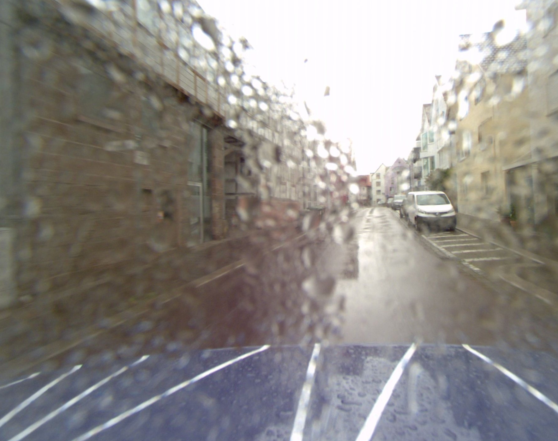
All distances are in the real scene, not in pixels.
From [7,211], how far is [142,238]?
115 inches

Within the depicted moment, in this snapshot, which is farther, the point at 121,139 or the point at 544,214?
the point at 544,214

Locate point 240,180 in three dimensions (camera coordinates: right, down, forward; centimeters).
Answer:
(-184, -210, 1504)

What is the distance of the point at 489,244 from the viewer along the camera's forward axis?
870 centimetres

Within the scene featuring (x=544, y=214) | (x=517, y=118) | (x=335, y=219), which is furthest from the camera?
(x=335, y=219)

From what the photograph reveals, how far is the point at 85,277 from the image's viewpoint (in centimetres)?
614

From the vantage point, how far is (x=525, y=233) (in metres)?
9.98

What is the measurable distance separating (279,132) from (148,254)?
11.1m

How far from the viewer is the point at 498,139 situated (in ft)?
41.8

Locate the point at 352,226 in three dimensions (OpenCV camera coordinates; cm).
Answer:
(451, 37, 1697)

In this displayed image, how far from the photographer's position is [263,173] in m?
15.3

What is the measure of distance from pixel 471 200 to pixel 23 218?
20.7 m

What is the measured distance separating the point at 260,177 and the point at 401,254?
338 inches

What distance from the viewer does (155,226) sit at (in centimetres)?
817

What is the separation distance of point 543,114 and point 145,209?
1329 cm

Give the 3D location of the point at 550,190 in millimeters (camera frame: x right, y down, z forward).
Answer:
(9682, -1025, 8943)

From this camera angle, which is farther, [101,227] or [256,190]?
[256,190]

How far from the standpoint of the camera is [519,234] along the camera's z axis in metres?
11.0

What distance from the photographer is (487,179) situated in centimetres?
1507

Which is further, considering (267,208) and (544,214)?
(267,208)

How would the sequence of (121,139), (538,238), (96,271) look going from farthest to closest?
(538,238), (121,139), (96,271)

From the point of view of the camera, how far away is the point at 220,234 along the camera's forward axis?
37.6 ft

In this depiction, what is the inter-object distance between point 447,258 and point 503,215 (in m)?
7.02
